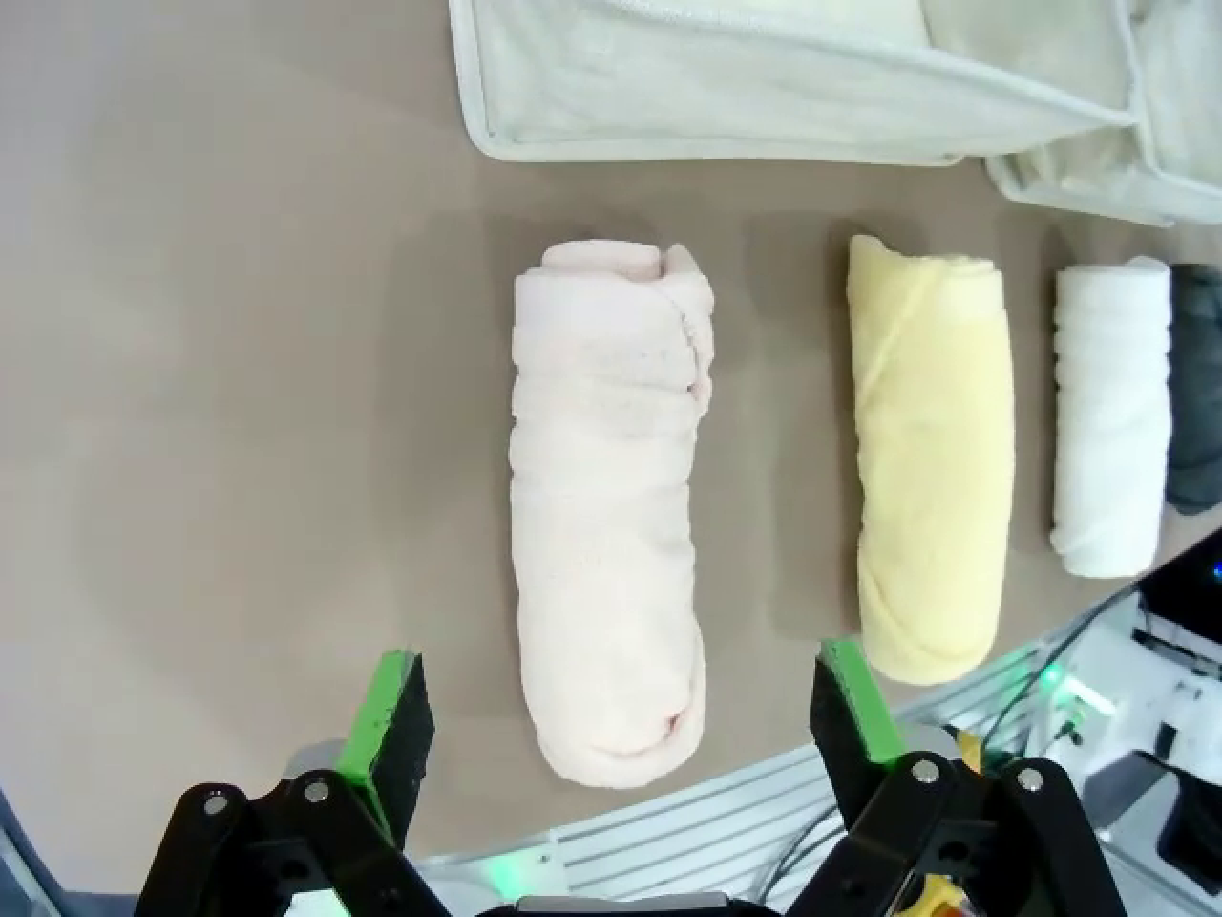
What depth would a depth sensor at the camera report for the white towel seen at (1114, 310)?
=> 34.0cm.
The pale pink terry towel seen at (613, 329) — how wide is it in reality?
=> 6.5cm.
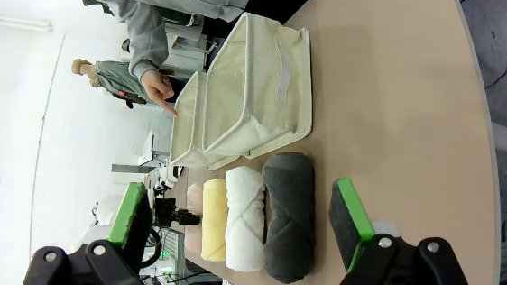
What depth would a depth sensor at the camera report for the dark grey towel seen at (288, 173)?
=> 50.7cm.
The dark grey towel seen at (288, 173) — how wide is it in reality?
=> 6.7cm.
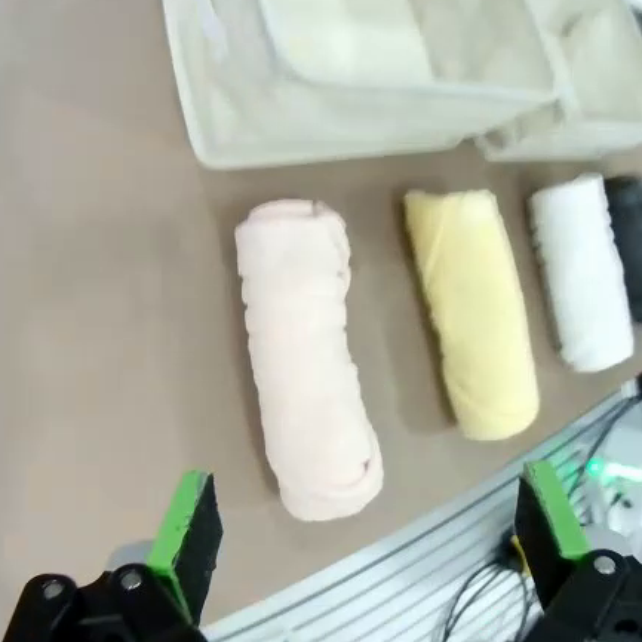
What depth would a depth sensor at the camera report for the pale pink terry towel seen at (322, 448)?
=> 33.4cm.
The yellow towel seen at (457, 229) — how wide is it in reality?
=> 7.9cm.
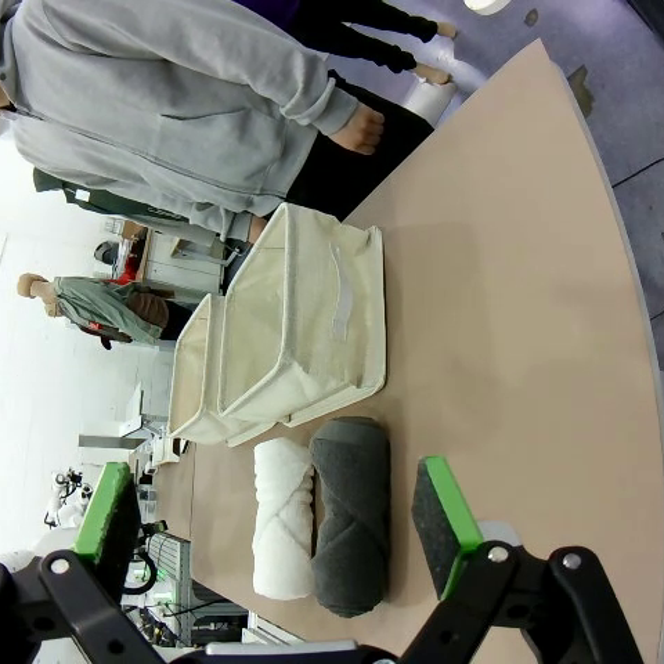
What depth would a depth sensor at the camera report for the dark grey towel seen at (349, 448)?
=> 50.9cm.
